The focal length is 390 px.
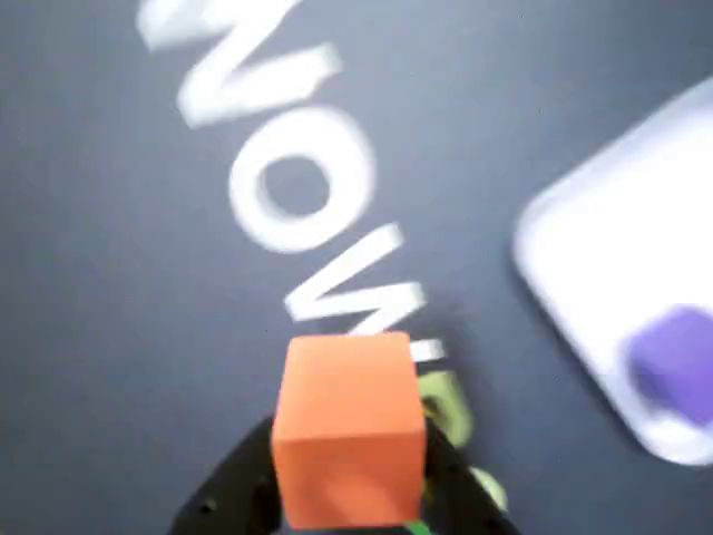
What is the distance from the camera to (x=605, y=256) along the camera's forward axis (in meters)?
0.138

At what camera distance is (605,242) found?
0.137m

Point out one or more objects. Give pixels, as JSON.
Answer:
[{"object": "orange block", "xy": [348, 428]}]

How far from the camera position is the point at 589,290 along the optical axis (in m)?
0.142

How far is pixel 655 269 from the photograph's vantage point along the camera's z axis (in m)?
0.138

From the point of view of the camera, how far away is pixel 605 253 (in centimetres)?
13.8

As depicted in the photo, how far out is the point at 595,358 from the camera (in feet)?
0.482

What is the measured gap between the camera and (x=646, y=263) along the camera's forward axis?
0.452 feet
